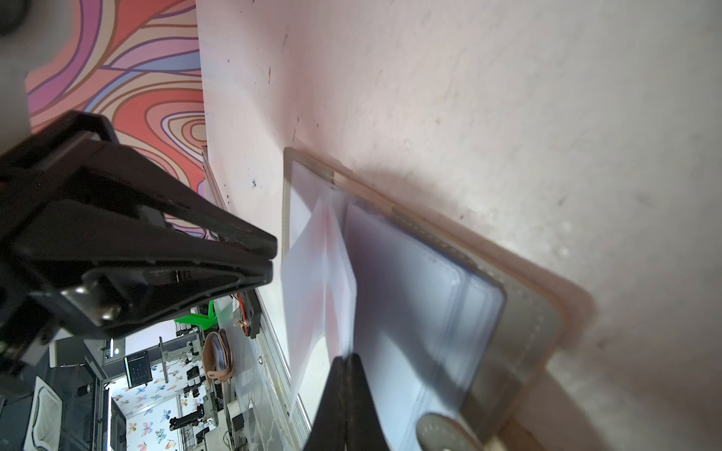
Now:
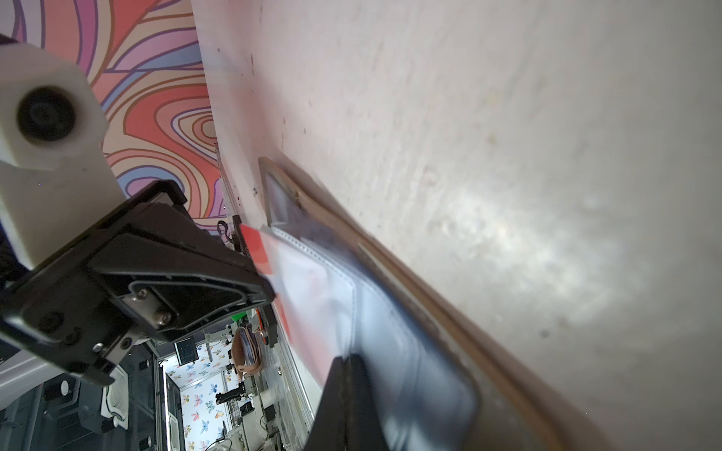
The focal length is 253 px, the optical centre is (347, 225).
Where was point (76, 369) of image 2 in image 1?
moved
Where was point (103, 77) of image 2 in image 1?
[97, 73]
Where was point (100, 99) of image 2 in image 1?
[92, 93]
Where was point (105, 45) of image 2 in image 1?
[105, 43]
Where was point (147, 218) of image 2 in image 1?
moved
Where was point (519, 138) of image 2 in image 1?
[450, 120]
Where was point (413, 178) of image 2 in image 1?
[397, 148]
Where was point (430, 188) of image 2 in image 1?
[407, 153]
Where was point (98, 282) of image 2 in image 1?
moved
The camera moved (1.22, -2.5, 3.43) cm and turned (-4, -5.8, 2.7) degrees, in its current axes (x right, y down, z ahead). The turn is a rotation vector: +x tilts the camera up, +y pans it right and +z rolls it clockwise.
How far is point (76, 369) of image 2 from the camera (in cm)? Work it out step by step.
Match in image 1: it moved, so can't triangulate
Depth by eye ≈ 12.7 cm
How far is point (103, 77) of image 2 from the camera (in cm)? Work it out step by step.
Match in image 1: (97, 73)
Lens distortion: small, but non-square pixels can throw off triangulation
Depth by eye ≈ 40.6 cm
